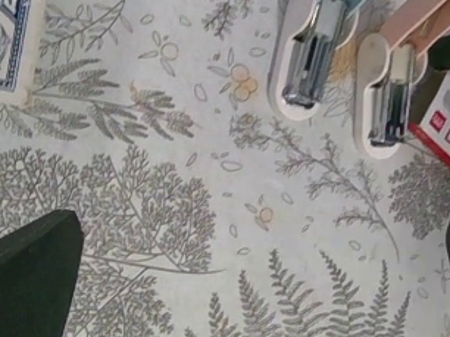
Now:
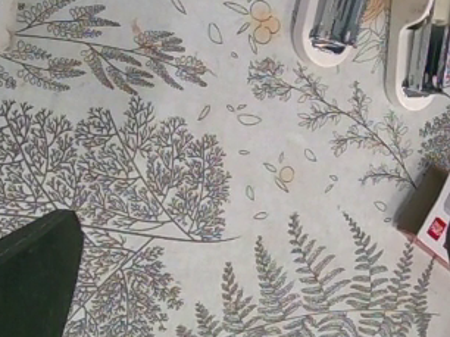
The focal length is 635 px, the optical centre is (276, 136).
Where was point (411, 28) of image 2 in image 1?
[373, 86]
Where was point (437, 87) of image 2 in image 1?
[399, 138]
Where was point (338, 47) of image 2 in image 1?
[308, 103]
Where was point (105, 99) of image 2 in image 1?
[106, 147]
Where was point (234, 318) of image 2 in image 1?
out of view
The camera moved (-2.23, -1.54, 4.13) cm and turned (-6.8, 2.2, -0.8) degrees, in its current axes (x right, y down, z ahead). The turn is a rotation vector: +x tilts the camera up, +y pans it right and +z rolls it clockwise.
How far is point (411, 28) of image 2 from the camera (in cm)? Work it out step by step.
Same point in image 1: (373, 86)
Lens distortion: small
With the camera's turn undone = (373, 86) rotated by (6.8, -2.2, 0.8) degrees = (351, 11)
Disparity in x = 351 - 411 = -60 px
Pixels from centre = 351 - 276 = 75 px
Depth = (focal length * move right - pixels from centre * move ahead) / disparity = (635 * (-2.23) - 75 * 4.13) / (-60) = (-1416.05 - 309.75) / (-60) = -1725.8 / (-60) = 28.8 cm
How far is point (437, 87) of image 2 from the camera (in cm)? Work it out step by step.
Same point in image 1: (399, 138)
Lens distortion: small
With the camera's turn undone = (399, 138) rotated by (6.8, -2.2, 0.8) degrees = (375, 64)
Disparity in x = 375 - 437 = -62 px
Pixels from centre = 375 - 276 = 99 px
Depth = (focal length * move right - pixels from centre * move ahead) / disparity = (635 * (-2.23) - 99 * 4.13) / (-62) = (-1416.05 - 408.87) / (-62) = -1824.92 / (-62) = 29.4 cm
